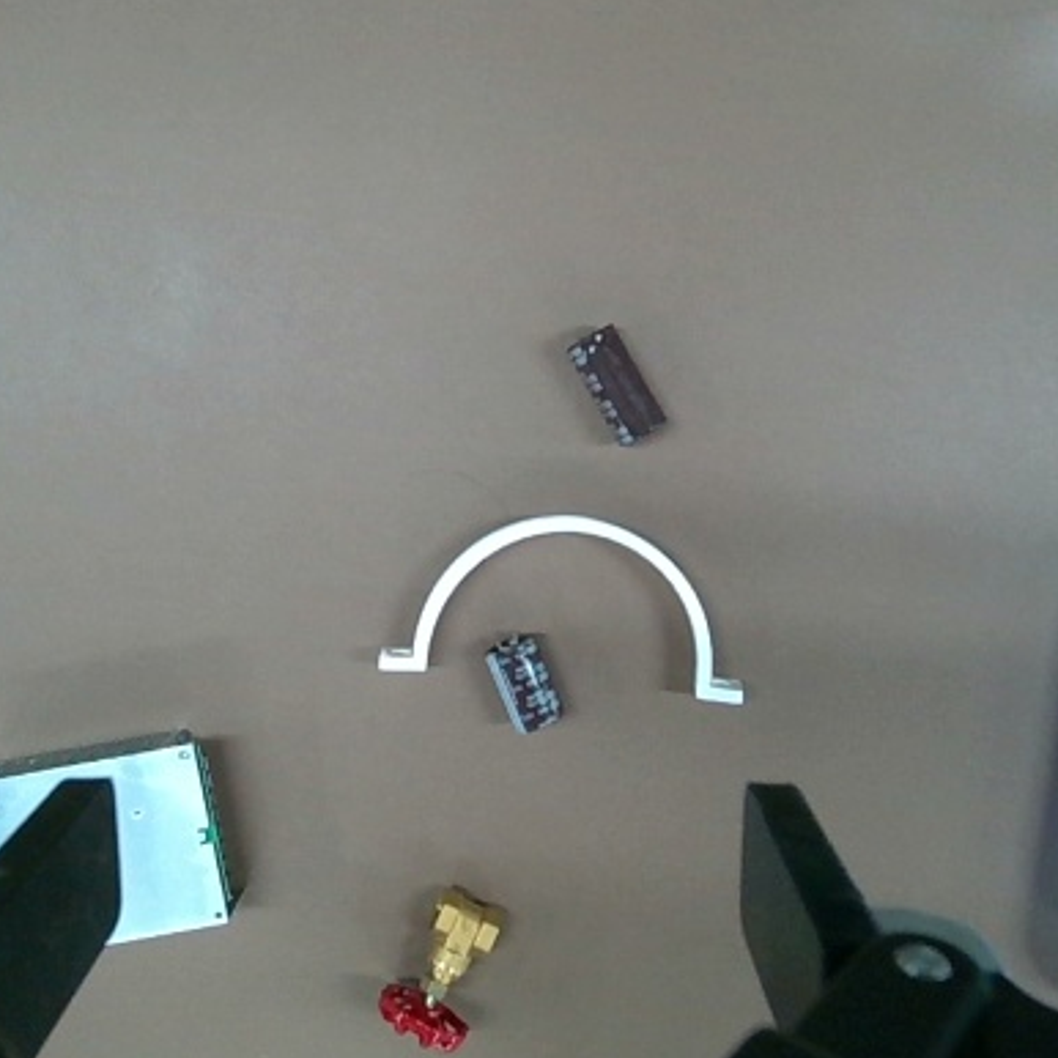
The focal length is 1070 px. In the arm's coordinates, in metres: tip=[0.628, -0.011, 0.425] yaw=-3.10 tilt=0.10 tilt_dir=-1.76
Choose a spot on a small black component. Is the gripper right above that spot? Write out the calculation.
Small black component: pixel (601, 357)
Going straight down, the gripper lands at: (462, 565)
Offset right in the image: about 0.078 m
Offset up in the image: about 0.110 m
Image right, in the arm's axes = (cos(yaw), sin(yaw)) = (cos(-3.10), sin(-3.10)) = (-0.999, -0.042)
Image up, in the arm's axes = (-sin(yaw), cos(yaw)) = (0.042, -0.999)
Move = offset right * image right + offset up * image up = 0.078 * (-0.999, -0.042) + 0.110 * (0.042, -0.999) = (-0.073, -0.113) m
New position = tip + move = (0.628, -0.011) + (-0.073, -0.113) = (0.555, -0.124) m
Length of the move = sqrt((-0.073)^2 + (-0.113)^2) = 0.135 m
Lined up (within 0.02 m)? 0.135 >= 0.02, so no
